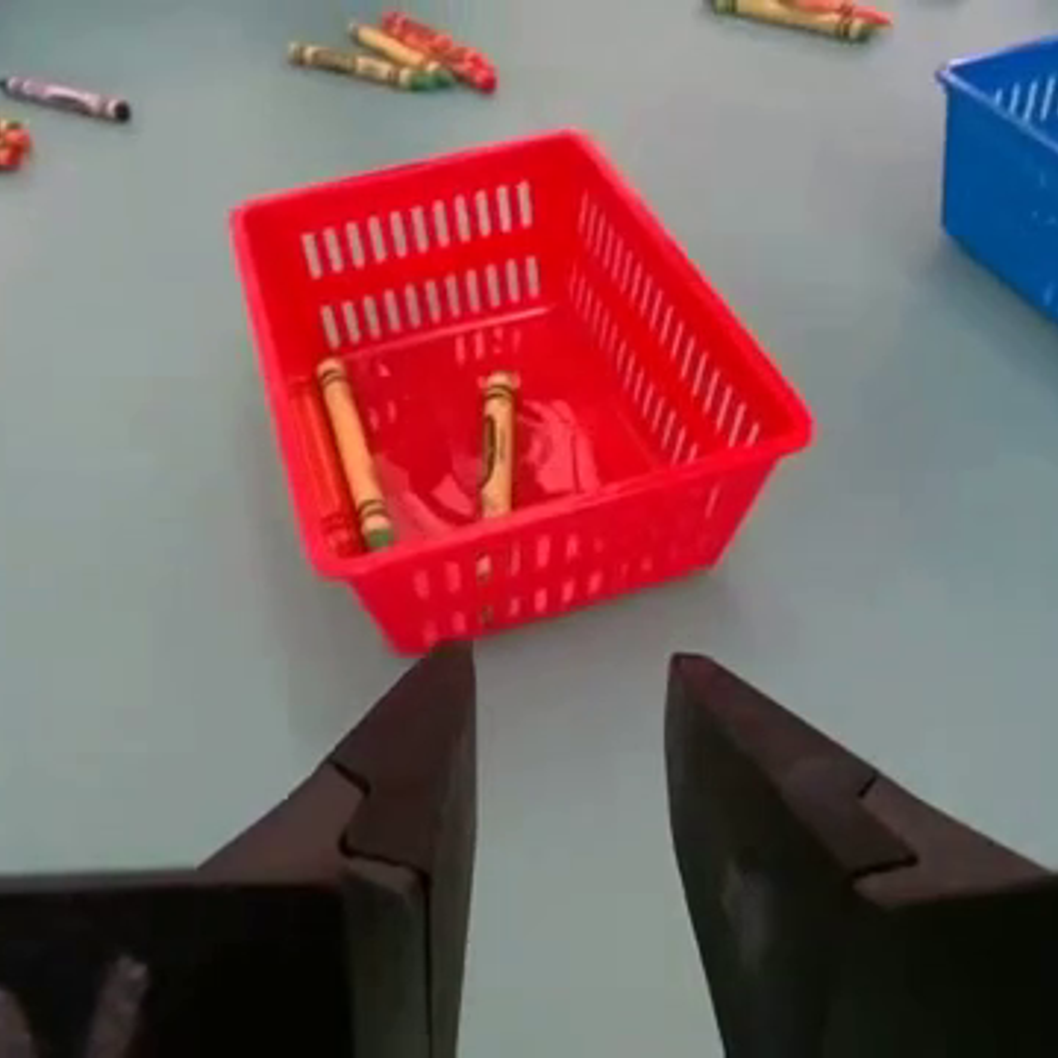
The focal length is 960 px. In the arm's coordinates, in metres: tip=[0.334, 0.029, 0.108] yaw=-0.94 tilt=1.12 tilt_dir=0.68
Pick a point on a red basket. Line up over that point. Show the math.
Red basket: at (506, 371)
Going straight down, the gripper lands at: (606, 1010)
Gap right in the picture ≈ -0.016 m
Gap up in the picture ≈ 0.192 m
Picture right, in the arm's axes = (cos(yaw), sin(yaw)) = (cos(-0.94), sin(-0.94)) = (0.590, -0.808)
Picture up, in the arm's axes = (-sin(yaw), cos(yaw)) = (0.808, 0.590)
Move = gap right × picture right + gap up × picture up = -0.016 × (0.590, -0.808) + 0.192 × (0.808, 0.590) = (0.146, 0.126) m
Goal = tip + move = (0.334, 0.029) + (0.146, 0.126) = (0.480, 0.155) m
Length of the move = √(0.146² + 0.126²) = 0.193 m
Lined up to begin with (within 0.02 m)? 0.193 ≥ 0.02, so no
